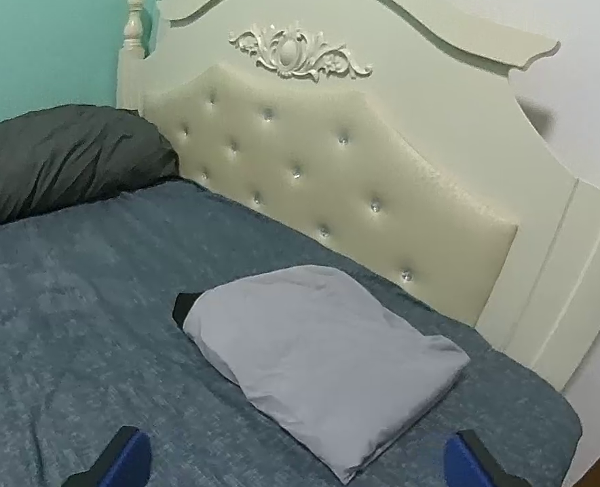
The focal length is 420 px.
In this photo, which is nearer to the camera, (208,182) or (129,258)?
(129,258)

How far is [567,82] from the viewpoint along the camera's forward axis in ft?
1.882

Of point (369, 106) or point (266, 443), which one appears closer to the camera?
point (266, 443)

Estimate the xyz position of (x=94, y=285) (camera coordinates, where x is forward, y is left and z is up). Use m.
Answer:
(0.680, 0.364, -0.065)

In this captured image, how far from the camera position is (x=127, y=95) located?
120.4 cm

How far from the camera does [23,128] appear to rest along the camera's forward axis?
2.846ft

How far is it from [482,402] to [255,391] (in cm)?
32.4

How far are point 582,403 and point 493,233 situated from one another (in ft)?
1.239

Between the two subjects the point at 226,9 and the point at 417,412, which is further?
the point at 226,9

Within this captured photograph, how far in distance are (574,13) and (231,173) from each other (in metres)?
0.810

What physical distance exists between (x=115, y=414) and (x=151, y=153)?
72.4 centimetres

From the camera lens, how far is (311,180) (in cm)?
84.9

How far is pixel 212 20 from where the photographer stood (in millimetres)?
917

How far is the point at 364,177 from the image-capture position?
772mm

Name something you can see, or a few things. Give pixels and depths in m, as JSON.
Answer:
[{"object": "cream tufted headboard", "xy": [328, 150], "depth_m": 0.806}, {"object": "blue bed cover", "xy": [91, 393], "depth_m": 0.474}, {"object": "folded light grey garment", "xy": [328, 359], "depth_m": 0.511}, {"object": "dark grey duvet roll", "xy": [24, 170], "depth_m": 0.796}]

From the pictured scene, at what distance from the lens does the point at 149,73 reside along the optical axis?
3.656 feet

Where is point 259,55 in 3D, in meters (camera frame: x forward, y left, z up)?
(0.857, 0.085, 0.419)

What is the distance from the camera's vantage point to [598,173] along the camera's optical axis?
0.576m
